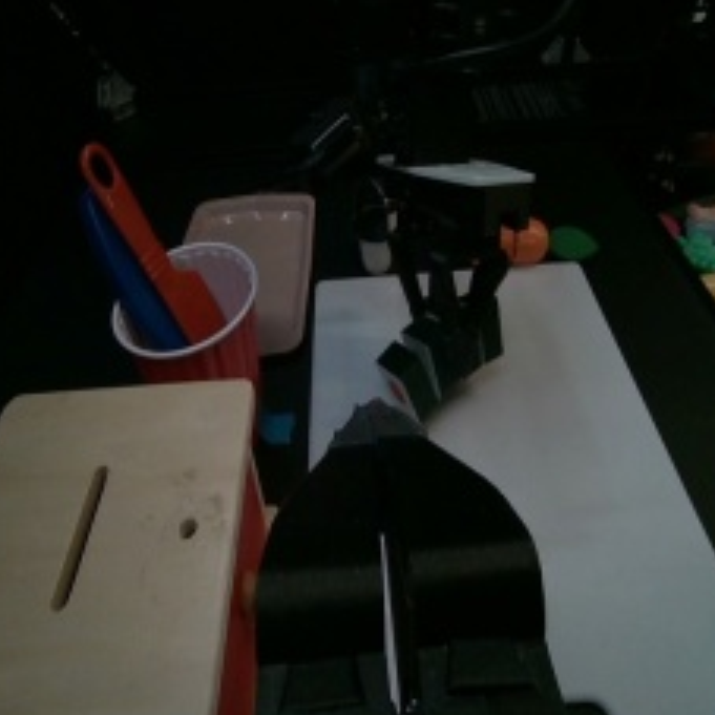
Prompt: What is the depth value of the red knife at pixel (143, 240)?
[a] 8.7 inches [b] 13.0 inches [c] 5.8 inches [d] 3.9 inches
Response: [b]

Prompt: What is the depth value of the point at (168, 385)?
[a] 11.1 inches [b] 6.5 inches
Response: [a]

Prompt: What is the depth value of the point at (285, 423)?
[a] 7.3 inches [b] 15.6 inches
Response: [b]

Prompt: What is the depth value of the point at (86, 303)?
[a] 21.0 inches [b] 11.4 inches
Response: [a]

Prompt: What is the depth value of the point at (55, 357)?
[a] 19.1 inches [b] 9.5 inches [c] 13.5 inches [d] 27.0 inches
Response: [a]

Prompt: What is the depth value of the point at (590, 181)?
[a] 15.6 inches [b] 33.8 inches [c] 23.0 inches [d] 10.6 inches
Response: [c]

